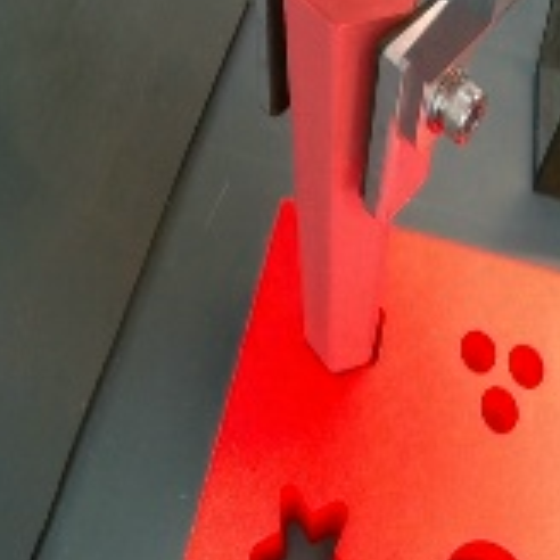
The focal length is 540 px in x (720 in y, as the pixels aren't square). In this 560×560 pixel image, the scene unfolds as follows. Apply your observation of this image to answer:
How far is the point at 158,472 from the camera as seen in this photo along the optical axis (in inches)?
10.29

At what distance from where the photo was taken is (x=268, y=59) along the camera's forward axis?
0.450ft

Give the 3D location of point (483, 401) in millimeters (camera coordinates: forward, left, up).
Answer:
(220, -84, -38)

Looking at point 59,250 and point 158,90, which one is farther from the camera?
point 158,90

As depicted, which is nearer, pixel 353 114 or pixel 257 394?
pixel 353 114

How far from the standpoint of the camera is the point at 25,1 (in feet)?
0.87

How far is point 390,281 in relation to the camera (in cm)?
23.8

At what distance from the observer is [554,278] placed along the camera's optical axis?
0.23 meters

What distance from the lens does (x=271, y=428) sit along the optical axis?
0.22 m

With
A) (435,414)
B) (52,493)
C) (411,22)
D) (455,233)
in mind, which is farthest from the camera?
(455,233)

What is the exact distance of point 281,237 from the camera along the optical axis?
252 millimetres

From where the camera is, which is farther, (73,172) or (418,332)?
(73,172)

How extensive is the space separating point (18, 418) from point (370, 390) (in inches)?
6.14

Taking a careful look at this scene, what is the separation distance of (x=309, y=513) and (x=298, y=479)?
10 millimetres

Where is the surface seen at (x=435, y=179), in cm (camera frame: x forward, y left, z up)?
(32.0, -9.5, 4.6)

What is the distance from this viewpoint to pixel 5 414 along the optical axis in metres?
0.24

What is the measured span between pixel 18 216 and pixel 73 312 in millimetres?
42

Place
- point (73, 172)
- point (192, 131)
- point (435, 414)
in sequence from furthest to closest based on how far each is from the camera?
point (192, 131) > point (73, 172) > point (435, 414)

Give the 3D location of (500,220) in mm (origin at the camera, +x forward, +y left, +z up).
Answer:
(307, -129, 26)

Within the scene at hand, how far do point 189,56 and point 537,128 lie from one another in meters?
0.22

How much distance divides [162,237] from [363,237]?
175 mm

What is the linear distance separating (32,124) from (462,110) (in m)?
0.22

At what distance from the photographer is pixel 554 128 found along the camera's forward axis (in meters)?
0.31
